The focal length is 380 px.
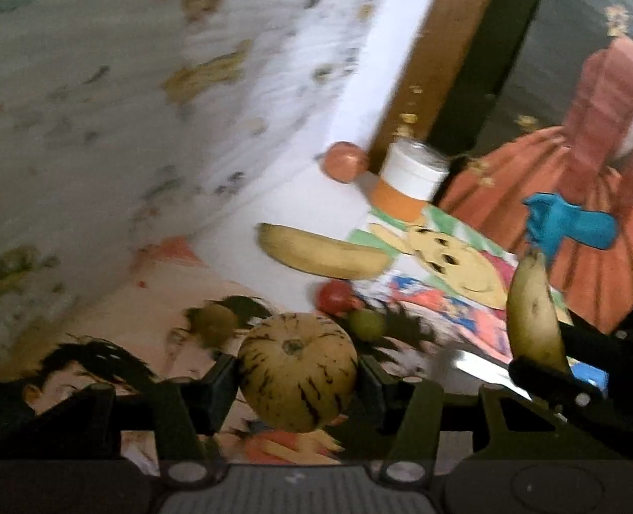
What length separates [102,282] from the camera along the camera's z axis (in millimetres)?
194

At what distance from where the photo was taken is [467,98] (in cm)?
69.6

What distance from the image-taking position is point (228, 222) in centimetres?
36.2

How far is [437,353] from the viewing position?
1.013 feet

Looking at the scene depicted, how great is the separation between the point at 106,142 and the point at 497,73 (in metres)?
0.772

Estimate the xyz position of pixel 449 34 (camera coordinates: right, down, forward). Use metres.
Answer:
(0.209, -0.343, 0.472)

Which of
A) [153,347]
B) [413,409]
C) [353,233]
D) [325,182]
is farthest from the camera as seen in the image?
[325,182]

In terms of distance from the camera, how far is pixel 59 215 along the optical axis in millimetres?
130

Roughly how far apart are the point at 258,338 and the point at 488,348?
303 millimetres

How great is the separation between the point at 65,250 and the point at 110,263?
0.048 m

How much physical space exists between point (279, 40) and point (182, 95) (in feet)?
0.316

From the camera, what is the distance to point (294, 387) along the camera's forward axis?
0.126 meters

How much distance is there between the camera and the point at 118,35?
0.357 ft

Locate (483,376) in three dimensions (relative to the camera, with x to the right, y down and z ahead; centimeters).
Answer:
(16.0, 11.2, 31.6)

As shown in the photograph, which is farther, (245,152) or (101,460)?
(245,152)

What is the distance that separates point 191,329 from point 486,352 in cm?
28.7

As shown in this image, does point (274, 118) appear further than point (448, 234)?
No

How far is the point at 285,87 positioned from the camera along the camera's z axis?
0.295 metres

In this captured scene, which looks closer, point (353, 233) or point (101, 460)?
point (101, 460)

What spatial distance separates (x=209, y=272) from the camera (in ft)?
0.970

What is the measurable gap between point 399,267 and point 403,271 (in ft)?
0.047

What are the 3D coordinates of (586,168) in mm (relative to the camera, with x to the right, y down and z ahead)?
(597, -201, 646)

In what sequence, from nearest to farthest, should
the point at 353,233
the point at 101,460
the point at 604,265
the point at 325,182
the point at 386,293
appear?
the point at 101,460 → the point at 386,293 → the point at 353,233 → the point at 325,182 → the point at 604,265
